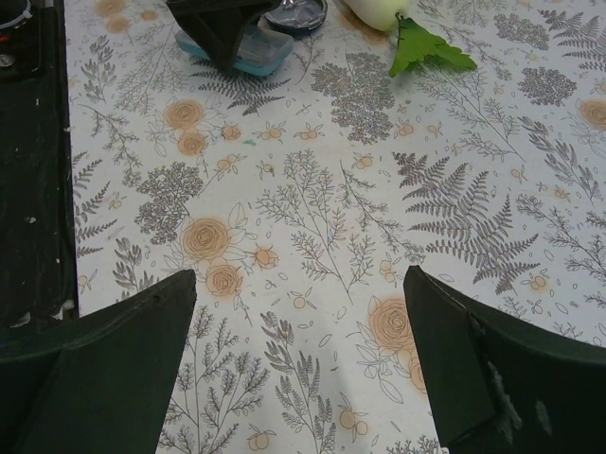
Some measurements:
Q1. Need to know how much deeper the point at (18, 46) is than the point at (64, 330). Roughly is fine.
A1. 334 mm

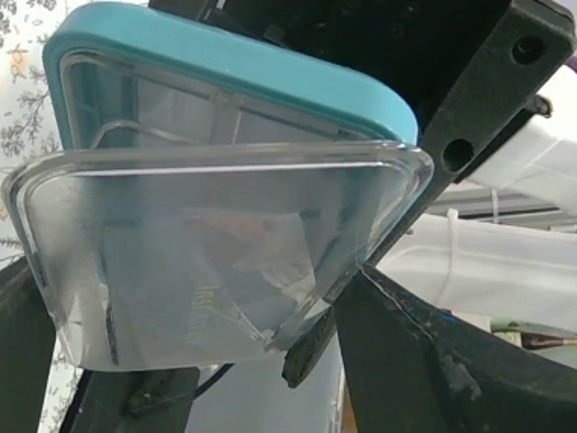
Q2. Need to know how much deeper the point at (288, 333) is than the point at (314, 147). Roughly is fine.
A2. 58 mm

